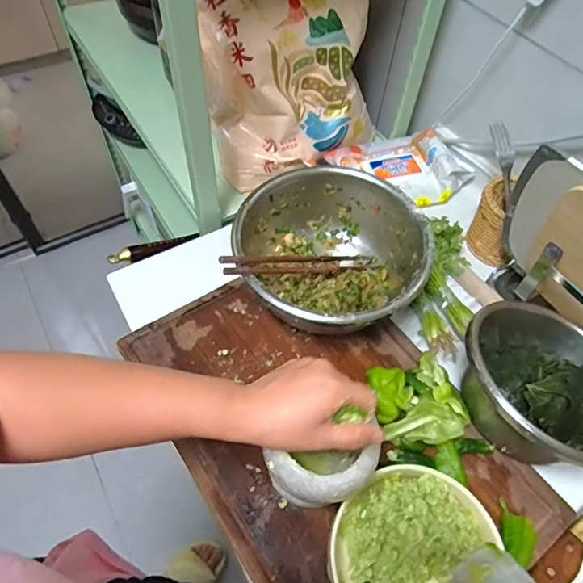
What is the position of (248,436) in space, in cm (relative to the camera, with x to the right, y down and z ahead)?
(-3.2, 10.8, 34.2)

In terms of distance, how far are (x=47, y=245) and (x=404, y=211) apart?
1.652m

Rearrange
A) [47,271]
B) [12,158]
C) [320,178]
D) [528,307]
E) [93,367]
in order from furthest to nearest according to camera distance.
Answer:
1. [12,158]
2. [47,271]
3. [320,178]
4. [528,307]
5. [93,367]

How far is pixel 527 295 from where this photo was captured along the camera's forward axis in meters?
0.584

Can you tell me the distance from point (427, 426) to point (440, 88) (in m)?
0.597

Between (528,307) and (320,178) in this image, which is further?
(320,178)

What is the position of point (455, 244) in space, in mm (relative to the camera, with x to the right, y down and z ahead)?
(237, -69, 667)

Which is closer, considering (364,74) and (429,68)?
(429,68)

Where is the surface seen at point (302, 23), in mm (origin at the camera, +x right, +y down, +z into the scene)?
(16, -382, 655)

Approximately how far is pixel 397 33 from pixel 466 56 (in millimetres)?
137

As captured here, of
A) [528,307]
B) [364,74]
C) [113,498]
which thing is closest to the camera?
[528,307]

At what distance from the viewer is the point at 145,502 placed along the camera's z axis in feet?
4.457

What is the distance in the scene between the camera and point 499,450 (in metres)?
0.498

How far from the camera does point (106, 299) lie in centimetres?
188.2

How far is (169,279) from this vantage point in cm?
71.6

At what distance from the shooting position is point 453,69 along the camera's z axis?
77.8cm

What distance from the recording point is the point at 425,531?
410 millimetres

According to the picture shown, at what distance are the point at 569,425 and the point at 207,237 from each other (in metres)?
0.529

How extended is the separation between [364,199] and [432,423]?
1.011ft

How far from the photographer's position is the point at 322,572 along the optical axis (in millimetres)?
432

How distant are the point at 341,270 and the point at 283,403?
0.276m

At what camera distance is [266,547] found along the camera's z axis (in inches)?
17.49

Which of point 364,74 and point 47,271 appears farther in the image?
point 47,271
